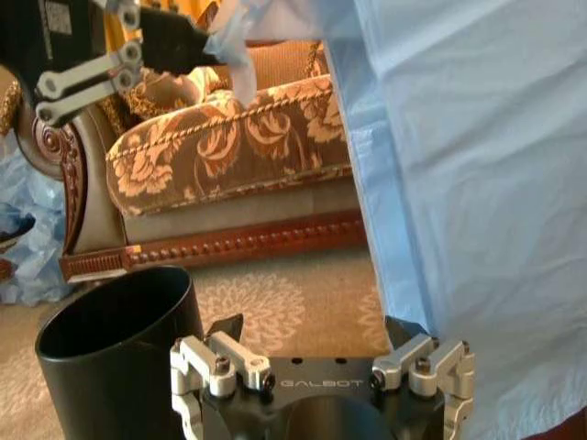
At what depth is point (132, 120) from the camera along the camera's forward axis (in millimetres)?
1058

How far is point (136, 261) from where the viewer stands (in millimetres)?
1055

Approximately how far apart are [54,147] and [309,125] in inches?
33.08

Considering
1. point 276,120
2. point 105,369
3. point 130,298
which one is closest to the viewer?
point 105,369

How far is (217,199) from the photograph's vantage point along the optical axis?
94.3cm

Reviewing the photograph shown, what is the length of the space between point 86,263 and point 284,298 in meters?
0.734

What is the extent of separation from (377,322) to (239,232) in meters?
0.504

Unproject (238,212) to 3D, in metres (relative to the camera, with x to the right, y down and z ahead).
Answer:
(-0.194, -0.034, 0.996)

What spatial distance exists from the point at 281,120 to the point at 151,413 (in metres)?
0.634

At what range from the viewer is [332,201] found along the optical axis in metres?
0.960

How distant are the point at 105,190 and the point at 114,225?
0.098 meters

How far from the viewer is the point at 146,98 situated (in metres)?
1.016

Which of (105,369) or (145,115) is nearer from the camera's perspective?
(105,369)

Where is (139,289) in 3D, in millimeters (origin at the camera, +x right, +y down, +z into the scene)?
(-299, 91, 569)

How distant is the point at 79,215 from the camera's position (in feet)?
3.391

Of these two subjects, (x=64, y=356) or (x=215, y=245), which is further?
(x=215, y=245)

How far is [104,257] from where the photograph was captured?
1060 mm

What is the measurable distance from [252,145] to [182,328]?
52.5 cm

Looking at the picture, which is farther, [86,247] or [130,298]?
[86,247]

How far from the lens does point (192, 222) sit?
1011mm

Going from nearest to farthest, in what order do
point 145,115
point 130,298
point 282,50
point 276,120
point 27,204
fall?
point 130,298, point 276,120, point 145,115, point 27,204, point 282,50

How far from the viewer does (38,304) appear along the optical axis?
119.5 centimetres

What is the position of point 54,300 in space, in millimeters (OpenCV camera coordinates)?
(-977, 225, 1196)
